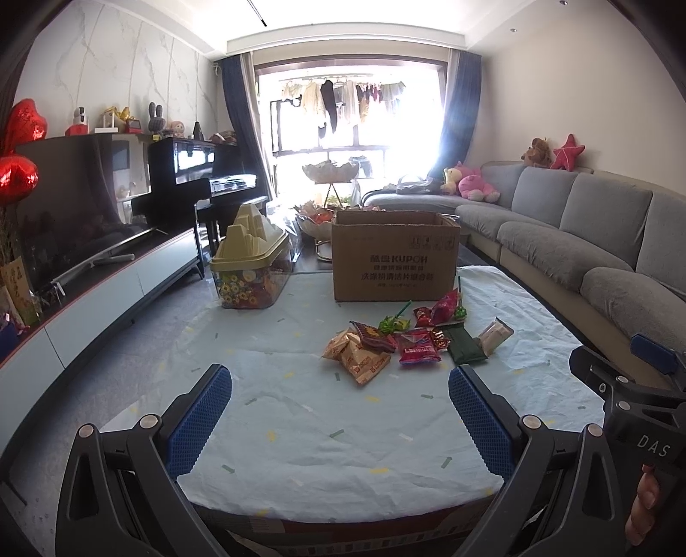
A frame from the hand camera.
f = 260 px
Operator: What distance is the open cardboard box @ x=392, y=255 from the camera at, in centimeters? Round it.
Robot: I'd say 45 cm.
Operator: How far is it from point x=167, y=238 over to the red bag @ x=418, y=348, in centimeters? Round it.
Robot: 167 cm or so.
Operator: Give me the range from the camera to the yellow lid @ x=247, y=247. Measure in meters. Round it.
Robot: Roughly 0.46 m.
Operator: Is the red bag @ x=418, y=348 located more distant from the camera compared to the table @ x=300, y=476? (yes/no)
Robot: yes
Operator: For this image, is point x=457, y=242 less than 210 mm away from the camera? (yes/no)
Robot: no
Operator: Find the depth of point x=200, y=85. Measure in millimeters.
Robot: Approximately 1872 mm.
